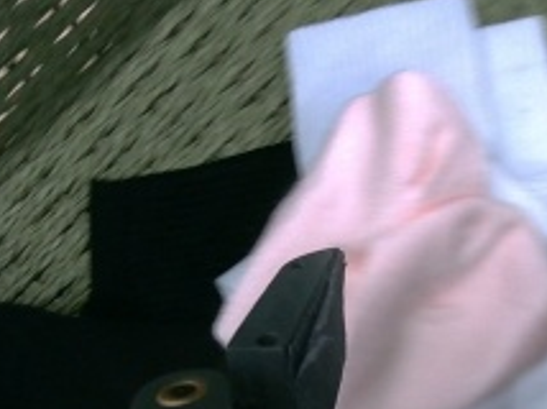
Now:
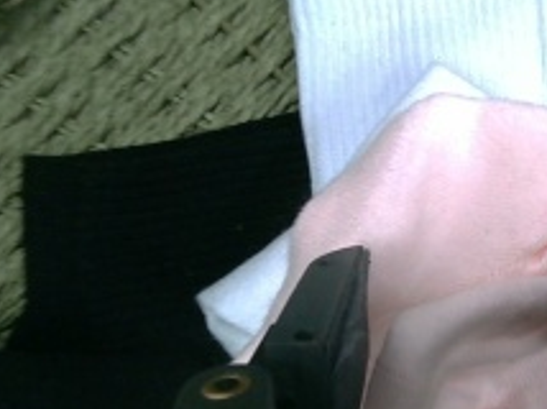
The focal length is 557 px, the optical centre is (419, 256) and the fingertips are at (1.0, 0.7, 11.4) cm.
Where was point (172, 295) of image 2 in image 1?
[200, 280]
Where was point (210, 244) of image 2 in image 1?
[227, 242]
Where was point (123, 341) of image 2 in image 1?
[163, 316]
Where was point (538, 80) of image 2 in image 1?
[483, 106]
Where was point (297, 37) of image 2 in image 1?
[293, 82]
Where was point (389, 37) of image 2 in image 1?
[364, 79]
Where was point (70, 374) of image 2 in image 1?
[125, 335]
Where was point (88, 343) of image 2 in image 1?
[137, 318]
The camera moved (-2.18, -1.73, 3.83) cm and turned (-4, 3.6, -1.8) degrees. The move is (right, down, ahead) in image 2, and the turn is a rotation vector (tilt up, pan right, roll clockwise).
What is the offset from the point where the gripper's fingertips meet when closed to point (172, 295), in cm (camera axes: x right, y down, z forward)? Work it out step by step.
Match in image 1: (200, 280)
Lens distortion: small
Without the rotation = (200, 280) rotated by (4, -3.6, 1.8) degrees = (158, 234)
Disparity in y = 234 − 295 = -61 px
Pixels from centre = 234 − 256 = -22 px
Depth = (focal length × move down − pixels from centre × move ahead) ÷ disparity = (557 × (-1.73) − (-22) × 3.83) ÷ (-61) = (-963.61 − (-84.26)) ÷ (-61) = -879.35 ÷ (-61) = 14.4 cm
Right of the camera = (x − centre x) × depth ÷ focal length = (172 − 419) × 14.4 ÷ 557 = -6.4 cm
Down from the camera = (y − centre y) × depth ÷ focal length = (295 − 256) × 14.4 ÷ 557 = 1.0 cm
From the fingertips = (right, down, depth) − fingertips = (-6.4, 1.0, 14.4) − (1.0, 0.7, 11.4) = (-7.4, 0.3, 3.0) cm
If I closed now, would that point be between the fingertips? no
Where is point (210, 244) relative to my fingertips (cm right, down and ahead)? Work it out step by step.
Match in image 1: (227, 242)
Lens distortion: small
Without the rotation = (227, 242) rotated by (4, -3.6, 1.8) degrees = (187, 195)
Disparity in y = 195 − 244 = -49 px
Pixels from centre = 195 − 256 = -61 px
Depth = (focal length × move down − pixels from centre × move ahead) ÷ disparity = (557 × (-1.73) − (-61) × 3.83) ÷ (-49) = (-963.61 − (-233.63)) ÷ (-49) = -729.98 ÷ (-49) = 14.9 cm
Right of the camera = (x − centre x) × depth ÷ focal length = (210 − 419) × 14.9 ÷ 557 = -5.6 cm
Down from the camera = (y − centre y) × depth ÷ focal length = (244 − 256) × 14.9 ÷ 557 = -0.3 cm
From the fingertips = (right, down, depth) − fingertips = (-5.6, -0.3, 14.9) − (1.0, 0.7, 11.4) = (-6.6, -1.0, 3.5) cm
If I closed now, would that point be between the fingertips? no
